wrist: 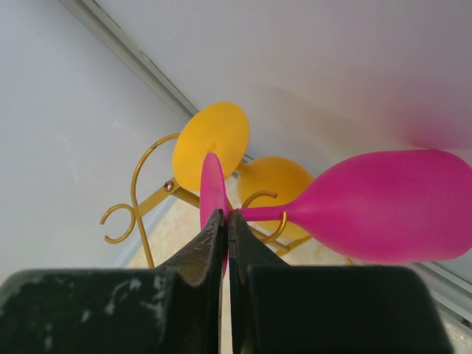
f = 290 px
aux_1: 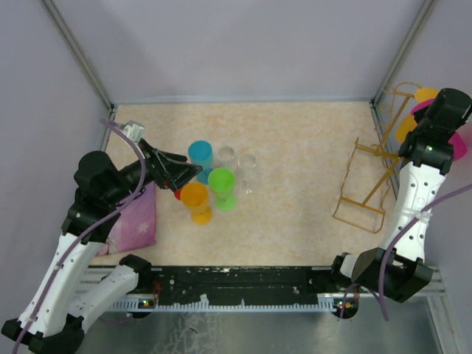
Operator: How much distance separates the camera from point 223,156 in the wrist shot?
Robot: Roughly 22 centimetres from the viewpoint.
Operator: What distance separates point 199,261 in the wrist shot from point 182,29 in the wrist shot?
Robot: roughly 30 centimetres
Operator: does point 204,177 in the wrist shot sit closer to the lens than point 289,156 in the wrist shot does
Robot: yes
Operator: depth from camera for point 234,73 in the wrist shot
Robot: Roughly 33 centimetres from the viewpoint.
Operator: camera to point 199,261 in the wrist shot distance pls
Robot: Its depth is about 9 centimetres.
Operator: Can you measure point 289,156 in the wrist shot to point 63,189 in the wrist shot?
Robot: approx 41 centimetres
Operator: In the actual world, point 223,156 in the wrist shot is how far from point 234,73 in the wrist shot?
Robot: That's roughly 15 centimetres.
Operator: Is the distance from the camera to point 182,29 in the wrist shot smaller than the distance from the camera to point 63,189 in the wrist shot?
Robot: yes
